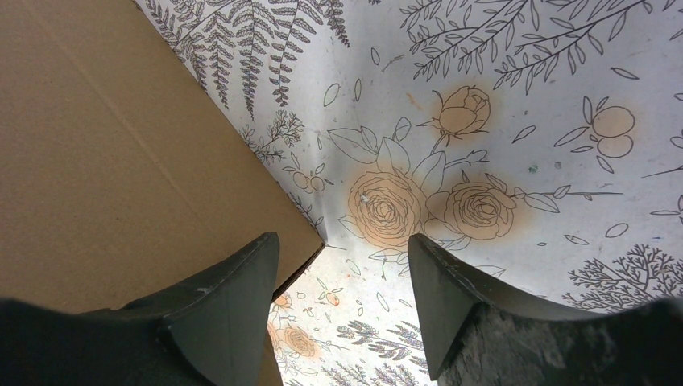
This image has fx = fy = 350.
In this wrist-cam shot, is the box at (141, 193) on the left or the right side of the fingers?
Answer:
left
